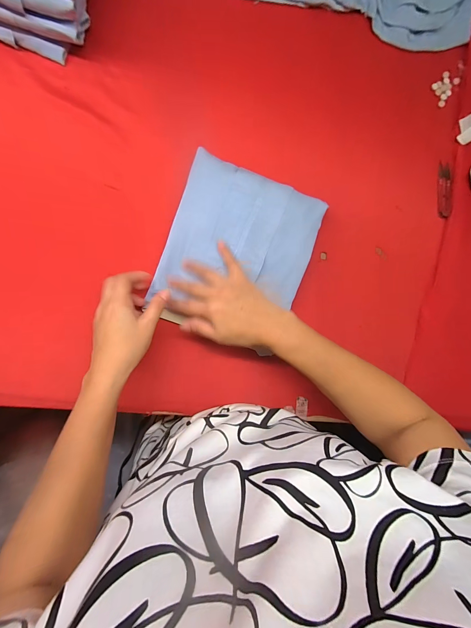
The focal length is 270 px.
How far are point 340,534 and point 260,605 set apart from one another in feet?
0.23

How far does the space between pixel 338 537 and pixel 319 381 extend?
0.17 meters

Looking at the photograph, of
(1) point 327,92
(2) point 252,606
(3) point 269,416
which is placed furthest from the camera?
(1) point 327,92

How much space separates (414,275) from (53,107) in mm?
614

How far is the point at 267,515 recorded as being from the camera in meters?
0.19

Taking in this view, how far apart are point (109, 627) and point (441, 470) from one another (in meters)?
0.27

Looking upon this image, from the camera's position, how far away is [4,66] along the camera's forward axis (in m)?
0.38

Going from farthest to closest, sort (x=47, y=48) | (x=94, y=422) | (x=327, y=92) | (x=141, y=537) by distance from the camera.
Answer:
(x=327, y=92), (x=47, y=48), (x=94, y=422), (x=141, y=537)

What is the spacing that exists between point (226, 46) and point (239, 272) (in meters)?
0.38

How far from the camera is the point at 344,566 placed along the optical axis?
0.550 feet

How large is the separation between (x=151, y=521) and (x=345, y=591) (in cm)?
12.6

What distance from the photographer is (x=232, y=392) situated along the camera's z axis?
41.4 cm

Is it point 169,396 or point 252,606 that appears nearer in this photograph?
point 252,606

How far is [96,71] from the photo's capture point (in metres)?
0.40

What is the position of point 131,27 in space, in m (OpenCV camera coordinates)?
(-0.156, -0.427, 0.409)

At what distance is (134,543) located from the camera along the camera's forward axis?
0.18 meters

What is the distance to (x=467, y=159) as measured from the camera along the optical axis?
48.9cm

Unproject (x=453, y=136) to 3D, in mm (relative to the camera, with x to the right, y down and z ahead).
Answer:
(389, -316, 487)

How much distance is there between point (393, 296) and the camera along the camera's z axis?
46.3 centimetres

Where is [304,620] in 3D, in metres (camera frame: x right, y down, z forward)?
(0.037, 0.164, 0.146)

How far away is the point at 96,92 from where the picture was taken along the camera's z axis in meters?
0.40

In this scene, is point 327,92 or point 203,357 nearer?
point 203,357

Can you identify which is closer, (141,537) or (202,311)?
(141,537)
